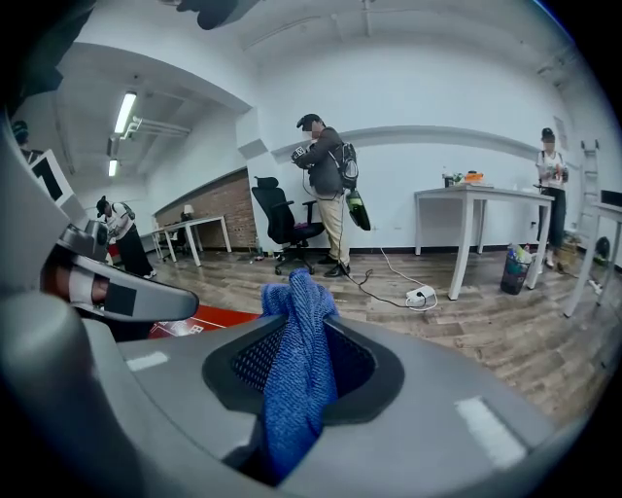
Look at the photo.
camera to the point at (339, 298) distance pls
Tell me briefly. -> Estimated at 102 cm.
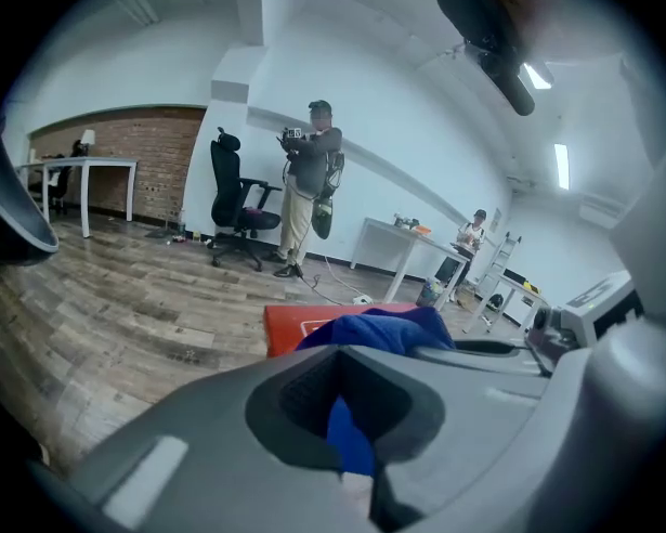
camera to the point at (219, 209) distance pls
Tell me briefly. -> Estimated at 111 cm.
